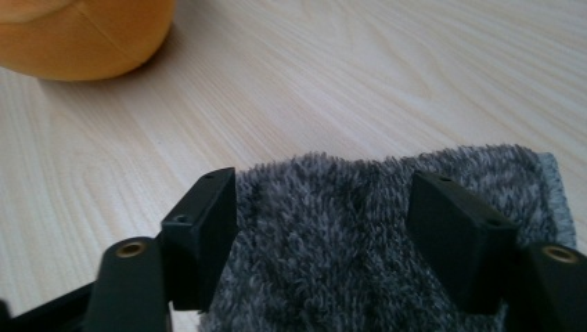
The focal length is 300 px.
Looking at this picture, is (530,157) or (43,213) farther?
(43,213)

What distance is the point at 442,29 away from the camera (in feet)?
0.605

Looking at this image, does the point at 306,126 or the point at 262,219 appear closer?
the point at 262,219

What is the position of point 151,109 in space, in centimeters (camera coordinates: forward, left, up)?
(17.8, 8.4, 3.4)

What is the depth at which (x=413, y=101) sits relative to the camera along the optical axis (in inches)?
6.38

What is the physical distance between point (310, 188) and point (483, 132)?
99mm

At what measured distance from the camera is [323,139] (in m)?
0.157

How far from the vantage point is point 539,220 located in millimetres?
103

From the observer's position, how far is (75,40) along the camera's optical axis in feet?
0.480

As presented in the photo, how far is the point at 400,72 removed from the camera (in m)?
0.172

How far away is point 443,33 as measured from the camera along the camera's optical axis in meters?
0.183

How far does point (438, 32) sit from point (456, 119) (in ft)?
0.214

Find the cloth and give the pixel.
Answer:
(326,228)

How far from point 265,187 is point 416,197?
5.5 centimetres

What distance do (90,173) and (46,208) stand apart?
1.04 inches

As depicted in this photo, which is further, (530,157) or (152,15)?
(152,15)

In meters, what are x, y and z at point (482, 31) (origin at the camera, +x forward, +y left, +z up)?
(0.180, -0.115, 0.082)

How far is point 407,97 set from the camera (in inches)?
6.45
